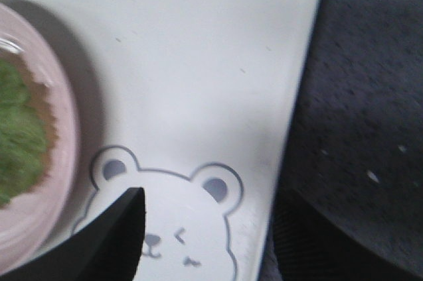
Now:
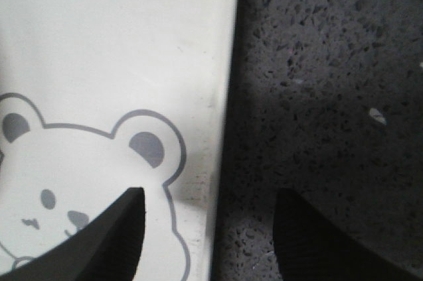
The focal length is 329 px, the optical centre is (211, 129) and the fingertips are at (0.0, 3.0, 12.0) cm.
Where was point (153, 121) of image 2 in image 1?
[222, 171]
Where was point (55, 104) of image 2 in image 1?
[150, 155]
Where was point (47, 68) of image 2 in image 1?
[148, 130]
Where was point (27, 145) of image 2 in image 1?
[121, 183]
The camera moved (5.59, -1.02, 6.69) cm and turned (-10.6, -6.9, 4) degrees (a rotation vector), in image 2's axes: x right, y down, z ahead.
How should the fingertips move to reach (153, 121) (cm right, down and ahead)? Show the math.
Match in image 1: (222, 171)
Lens distortion: small
Without the rotation = (222, 171) rotated by (10.6, 6.9, -4) degrees = (263, 108)
Shift in x = 263 − 153 = 110 px
Pixels from centre = 263 − 211 = 52 px
Depth = (focal length × move right − pixels from centre × move ahead) / shift = (329 × 5.59 − 52 × 6.69) / 110 = (1839.11 − 347.88) / 110 = 1491.23 / 110 = 13.6 cm
Right of the camera = (x − centre x) × depth / focal length = (153 − 211) × 13.6 / 329 = -2.4 cm
Down from the camera = (y − centre y) × depth / focal length = (121 − 129) × 13.6 / 329 = -0.3 cm
From the fingertips = (right, down, depth) − fingertips = (-2.4, -0.3, 13.6) − (0.0, 3.0, 12.0) = (-2.4, -3.3, 1.6) cm
Between the fingers? no
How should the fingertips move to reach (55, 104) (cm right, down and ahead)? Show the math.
Match in image 1: (150, 155)
Lens distortion: small
Without the rotation = (150, 155) rotated by (10.6, 6.9, -4) degrees = (190, 97)
Shift in x = 190 − 55 = 135 px
Pixels from centre = 190 − 211 = -21 px
Depth = (focal length × move right − pixels from centre × move ahead) / shift = (329 × 5.59 − (-21) × 6.69) / 135 = (1839.11 − (-140.49)) / 135 = 1979.6 / 135 = 14.7 cm
Right of the camera = (x − centre x) × depth / focal length = (55 − 211) × 14.7 / 329 = -7.0 cm
Down from the camera = (y − centre y) × depth / focal length = (104 − 129) × 14.7 / 329 = -1.1 cm
From the fingertips = (right, down, depth) − fingertips = (-7.0, -1.1, 14.7) − (0.0, 3.0, 12.0) = (-7.0, -4.1, 2.7) cm
Between the fingers? no
